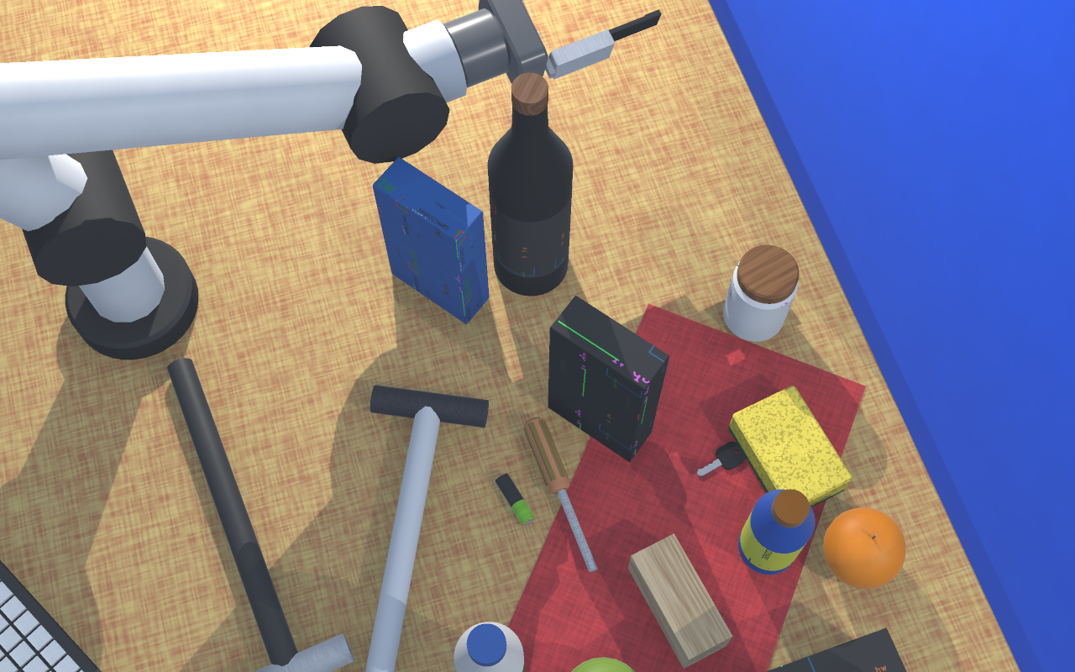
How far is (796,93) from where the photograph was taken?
1.746m

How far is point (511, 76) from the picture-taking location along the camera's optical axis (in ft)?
3.866

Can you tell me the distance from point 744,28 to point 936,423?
0.647 meters

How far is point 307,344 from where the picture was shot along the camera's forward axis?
4.168 ft

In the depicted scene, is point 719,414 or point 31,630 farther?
point 719,414

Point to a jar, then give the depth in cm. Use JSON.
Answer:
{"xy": [761, 293], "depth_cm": 118.3}

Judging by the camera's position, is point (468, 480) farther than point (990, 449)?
No

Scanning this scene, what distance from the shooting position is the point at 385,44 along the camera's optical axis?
1.112 meters

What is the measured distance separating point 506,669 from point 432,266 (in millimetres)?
396

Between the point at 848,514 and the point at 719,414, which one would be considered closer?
the point at 848,514

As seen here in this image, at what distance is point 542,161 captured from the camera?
1.098 metres

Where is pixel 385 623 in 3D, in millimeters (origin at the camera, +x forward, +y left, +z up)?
(1131, 134, -253)

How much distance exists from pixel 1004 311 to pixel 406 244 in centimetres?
63.4

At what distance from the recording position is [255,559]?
3.795 feet

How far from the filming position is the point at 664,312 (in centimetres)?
128.4

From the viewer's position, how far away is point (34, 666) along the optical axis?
112.4 cm

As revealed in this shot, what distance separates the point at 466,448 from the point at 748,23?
0.913m

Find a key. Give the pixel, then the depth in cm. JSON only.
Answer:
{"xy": [725, 459], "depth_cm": 121.6}

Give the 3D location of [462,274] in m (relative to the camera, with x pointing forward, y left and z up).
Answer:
(1.183, 0.069, 0.057)
